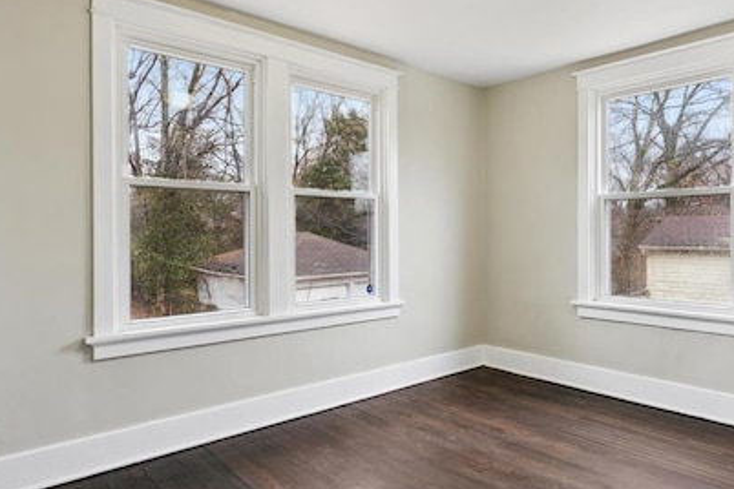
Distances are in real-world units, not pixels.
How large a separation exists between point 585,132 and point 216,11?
2733 mm

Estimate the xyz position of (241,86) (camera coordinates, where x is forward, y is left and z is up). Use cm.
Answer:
(331, 78, 100)

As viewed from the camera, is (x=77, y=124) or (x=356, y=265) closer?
(x=77, y=124)

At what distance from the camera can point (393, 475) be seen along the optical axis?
2617 mm

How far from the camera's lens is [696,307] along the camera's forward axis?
335 cm

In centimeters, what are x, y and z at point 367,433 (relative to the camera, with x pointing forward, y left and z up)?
(316, -2, -114)

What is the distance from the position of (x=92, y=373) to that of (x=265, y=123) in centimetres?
171

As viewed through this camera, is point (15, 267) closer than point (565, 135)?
Yes

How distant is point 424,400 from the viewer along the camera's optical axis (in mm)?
3749

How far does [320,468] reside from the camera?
107 inches

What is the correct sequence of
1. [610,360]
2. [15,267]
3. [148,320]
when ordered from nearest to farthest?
[15,267] → [148,320] → [610,360]

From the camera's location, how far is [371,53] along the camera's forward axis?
384 cm

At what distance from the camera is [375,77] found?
3.87 meters

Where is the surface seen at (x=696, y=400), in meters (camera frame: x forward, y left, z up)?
(3.29, -2.18, -1.03)

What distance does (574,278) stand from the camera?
3990 millimetres

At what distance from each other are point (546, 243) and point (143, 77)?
10.3 feet

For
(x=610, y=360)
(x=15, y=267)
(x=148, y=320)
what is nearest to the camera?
(x=15, y=267)

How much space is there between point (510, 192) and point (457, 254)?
28.3 inches

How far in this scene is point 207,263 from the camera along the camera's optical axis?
10.5ft

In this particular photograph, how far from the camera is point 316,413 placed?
353 cm

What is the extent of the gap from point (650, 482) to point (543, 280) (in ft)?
6.44

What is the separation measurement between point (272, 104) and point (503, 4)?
1.53m
